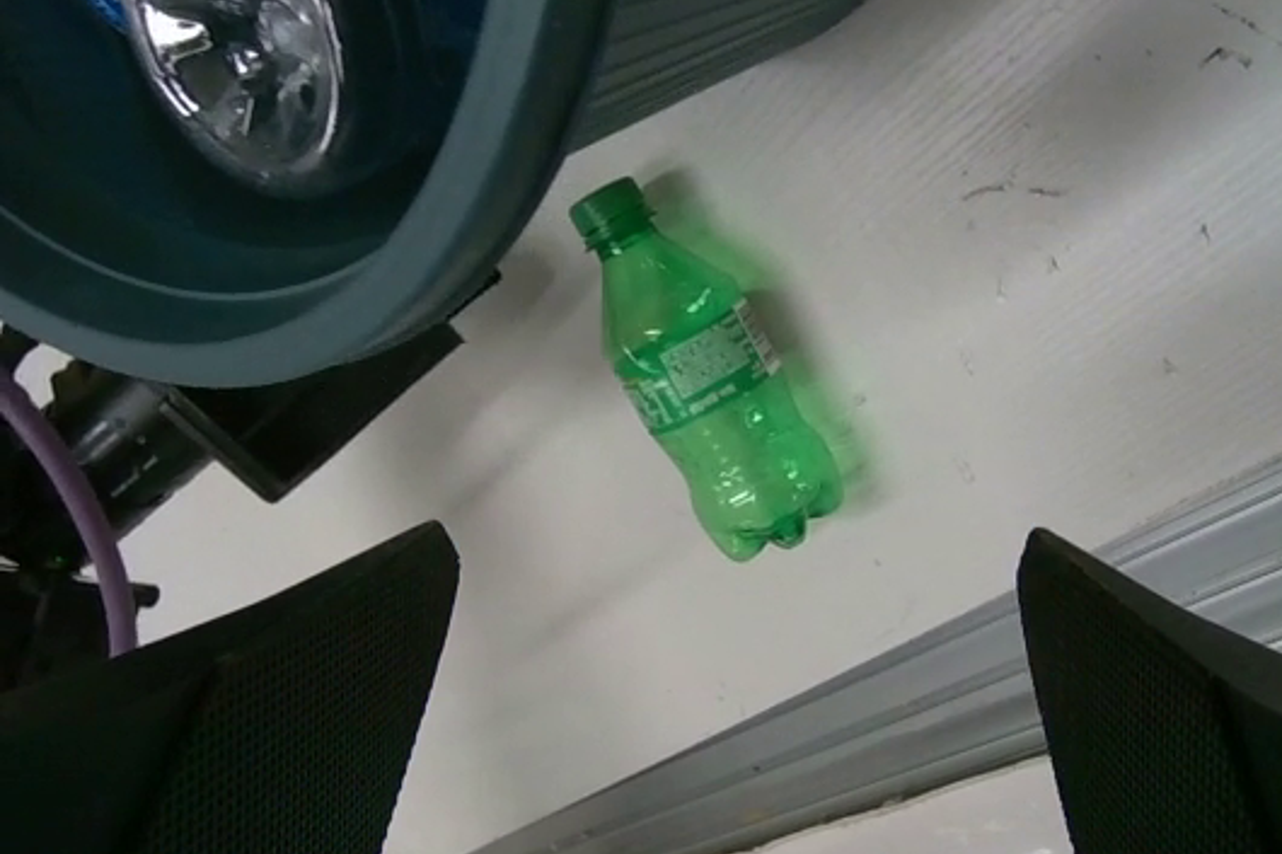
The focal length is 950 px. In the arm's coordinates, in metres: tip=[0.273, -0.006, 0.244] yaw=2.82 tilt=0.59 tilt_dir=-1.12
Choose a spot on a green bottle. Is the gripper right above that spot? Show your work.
Green bottle: at (690, 354)
Spot straight below the gripper: (1038, 209)
Offset right in the picture ≈ -0.119 m
Offset up in the picture ≈ -0.061 m
Picture right, in the arm's axes = (cos(yaw), sin(yaw)) = (cos(2.82), sin(2.82)) = (-0.949, 0.316)
Picture up, in the arm's axes = (-sin(yaw), cos(yaw)) = (-0.316, -0.949)
Move = offset right × picture right + offset up × picture up = -0.119 × (-0.949, 0.316) + (-0.061) × (-0.316, -0.949) = (0.132, 0.020) m
Target = tip + move = (0.273, -0.006) + (0.132, 0.020) = (0.405, 0.014) m
Distance to move = √(0.132² + 0.020²) = 0.134 m
Lined up (within 0.02 m)? 0.134 ≥ 0.02, so no
